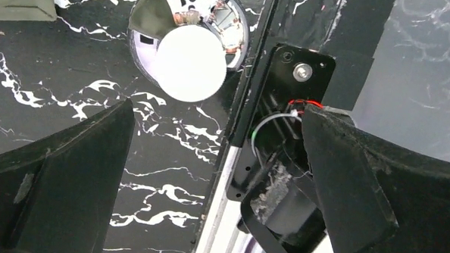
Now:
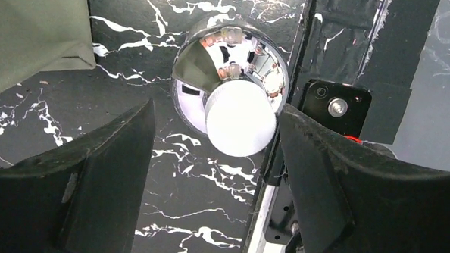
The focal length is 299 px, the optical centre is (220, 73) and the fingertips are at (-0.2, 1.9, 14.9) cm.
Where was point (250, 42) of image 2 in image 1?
out of view
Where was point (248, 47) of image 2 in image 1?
out of view
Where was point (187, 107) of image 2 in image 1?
[146, 59]
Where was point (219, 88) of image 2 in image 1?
[173, 32]
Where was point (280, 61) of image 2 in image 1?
[242, 18]
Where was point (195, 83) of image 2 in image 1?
[151, 32]
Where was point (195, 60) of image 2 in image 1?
[155, 11]
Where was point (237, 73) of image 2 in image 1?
[195, 20]
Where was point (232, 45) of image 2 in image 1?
out of view
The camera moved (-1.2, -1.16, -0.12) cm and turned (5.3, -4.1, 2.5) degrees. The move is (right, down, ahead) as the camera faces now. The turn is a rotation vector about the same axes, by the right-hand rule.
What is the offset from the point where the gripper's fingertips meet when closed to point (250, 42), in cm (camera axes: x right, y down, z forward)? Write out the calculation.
Match in image 1: out of view, so can't triangulate
Depth ~ 17.7 cm
Right of the camera = (x - centre x) * depth / focal length = (250 - 220) * 17.7 / 299 = 1.8 cm
Down from the camera = (y - centre y) * depth / focal length = (42 - 73) * 17.7 / 299 = -1.8 cm
From the fingertips = (right, down, depth) - fingertips = (1.8, -1.8, 17.7) - (-0.2, 1.9, 14.9) = (2.0, -3.7, 2.8) cm
Is that point where the fingertips would close? no
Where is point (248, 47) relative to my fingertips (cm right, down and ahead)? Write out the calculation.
Match in image 1: out of view, so can't triangulate
Depth ~ 17.6 cm
Right of the camera = (x - centre x) * depth / focal length = (248 - 220) * 17.6 / 299 = 1.6 cm
Down from the camera = (y - centre y) * depth / focal length = (47 - 73) * 17.6 / 299 = -1.5 cm
From the fingertips = (right, down, depth) - fingertips = (1.6, -1.5, 17.6) - (-0.2, 1.9, 14.9) = (1.8, -3.4, 2.7) cm
Is that point where the fingertips would close? no
